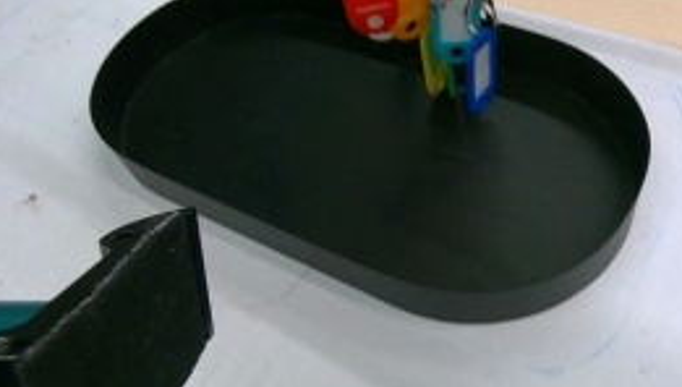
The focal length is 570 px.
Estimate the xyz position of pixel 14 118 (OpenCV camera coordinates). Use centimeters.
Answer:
(-19.8, -4.6, 37.8)

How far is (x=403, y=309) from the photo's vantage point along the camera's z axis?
241 millimetres

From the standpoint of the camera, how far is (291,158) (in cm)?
30.6

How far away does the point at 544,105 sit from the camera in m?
0.289

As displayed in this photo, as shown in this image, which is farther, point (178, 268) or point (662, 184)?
point (662, 184)

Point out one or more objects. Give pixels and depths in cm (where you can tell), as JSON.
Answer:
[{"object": "tray", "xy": [450, 286]}, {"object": "key tags", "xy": [424, 11], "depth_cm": 25.0}]

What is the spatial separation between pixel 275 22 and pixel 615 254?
257mm

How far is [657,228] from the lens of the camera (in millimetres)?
236

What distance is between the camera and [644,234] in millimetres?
236

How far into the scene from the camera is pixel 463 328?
230 mm

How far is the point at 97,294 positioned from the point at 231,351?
0.618 feet

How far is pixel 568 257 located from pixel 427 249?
62 millimetres

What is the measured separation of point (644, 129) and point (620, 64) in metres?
0.078

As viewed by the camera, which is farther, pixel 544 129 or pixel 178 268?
pixel 544 129

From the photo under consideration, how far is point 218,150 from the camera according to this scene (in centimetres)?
32.1

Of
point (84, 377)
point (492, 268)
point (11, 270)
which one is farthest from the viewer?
point (11, 270)

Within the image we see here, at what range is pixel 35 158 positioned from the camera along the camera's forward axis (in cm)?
35.1

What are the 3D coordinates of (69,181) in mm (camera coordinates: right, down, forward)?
(-147, -6, 333)
